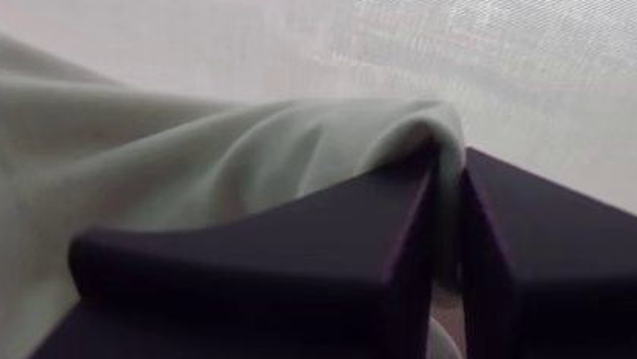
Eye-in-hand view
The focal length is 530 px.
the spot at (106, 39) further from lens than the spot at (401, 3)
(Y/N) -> Y.
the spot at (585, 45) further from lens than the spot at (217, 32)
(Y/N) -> N.
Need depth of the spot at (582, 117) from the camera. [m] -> 0.32
